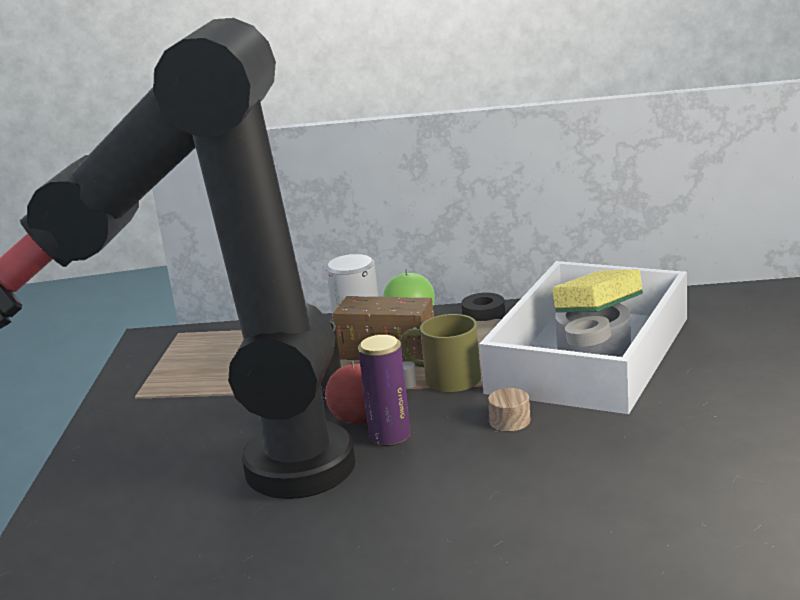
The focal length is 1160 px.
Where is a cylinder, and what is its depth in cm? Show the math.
Location: (509, 409)
Opposite edges: (509, 388), (509, 430)
Apparent size = 430 - 388 = 42 px
Actual size ≈ 5.6 cm
Depth = focal length · actual size / apparent size = 1160 · 5.6 / 42 = 154.7 cm
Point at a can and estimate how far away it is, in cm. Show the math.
Location: (384, 390)
Opposite edges: (377, 335), (391, 445)
Apparent size = √((391 - 377)² + (445 - 335)²) = 111 px
Actual size ≈ 14.1 cm
Depth = focal length · actual size / apparent size = 1160 · 14.1 / 111 = 147.4 cm
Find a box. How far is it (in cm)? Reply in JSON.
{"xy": [379, 320], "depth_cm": 165.7}
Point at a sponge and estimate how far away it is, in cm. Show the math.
Location: (597, 290)
Opposite edges: (555, 306), (640, 276)
Apparent size = √((640 - 555)² + (306 - 276)²) = 90 px
Actual size ≈ 13.2 cm
Depth = focal length · actual size / apparent size = 1160 · 13.2 / 90 = 170.1 cm
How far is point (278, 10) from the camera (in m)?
3.977
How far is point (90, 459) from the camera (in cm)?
151.0
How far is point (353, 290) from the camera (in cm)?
173.5
